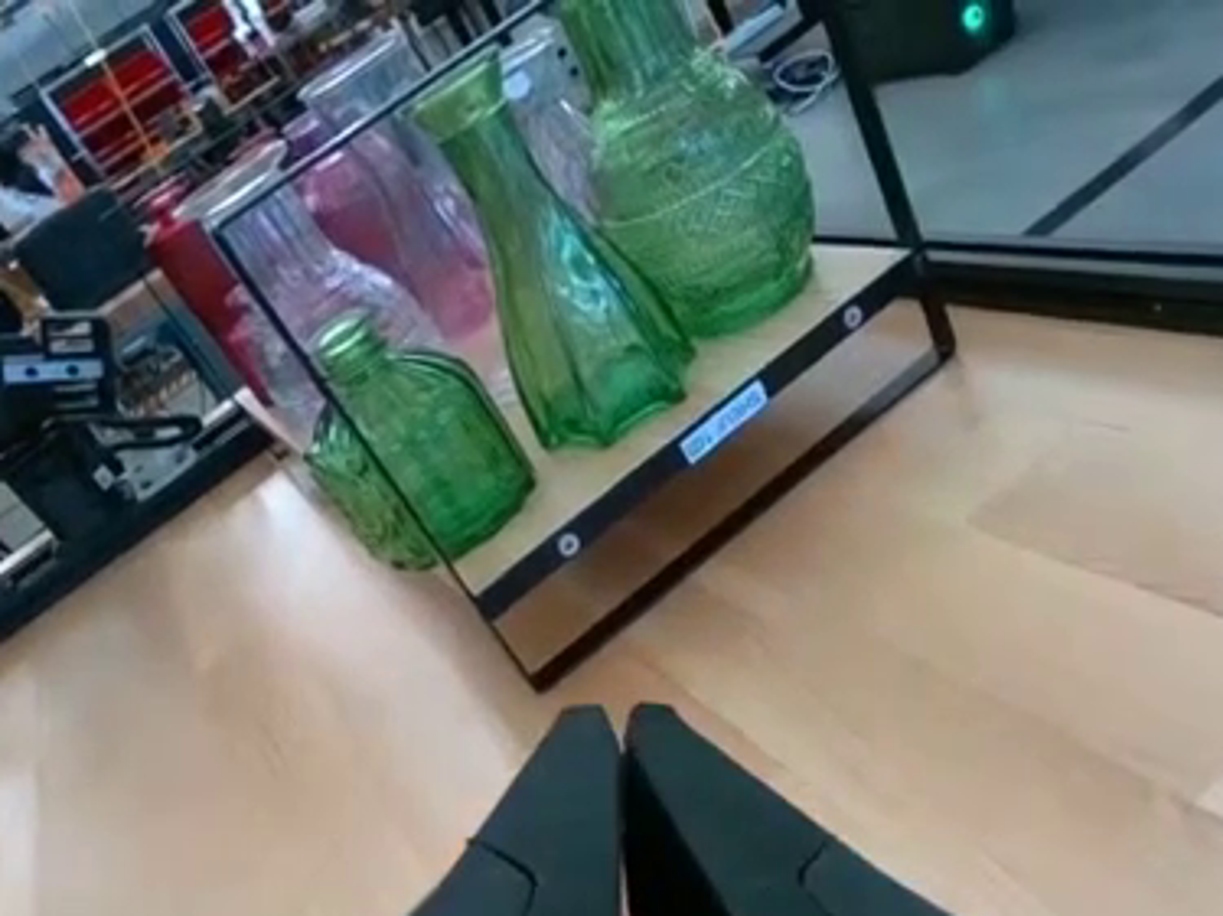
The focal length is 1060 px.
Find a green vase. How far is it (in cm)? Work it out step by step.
Location: (591, 337)
Edge pixels: (428, 97), (635, 425)
Apparent size = sqrt((635 - 428)^2 + (425 - 97)^2) = 388 px
Actual size: about 12.6 cm
Distance from the camera = focal length * actual size / apparent size = 1060 * 12.6 / 388 = 34.4 cm
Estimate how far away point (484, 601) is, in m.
0.344
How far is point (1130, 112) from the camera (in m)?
2.208
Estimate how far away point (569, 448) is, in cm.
38.1
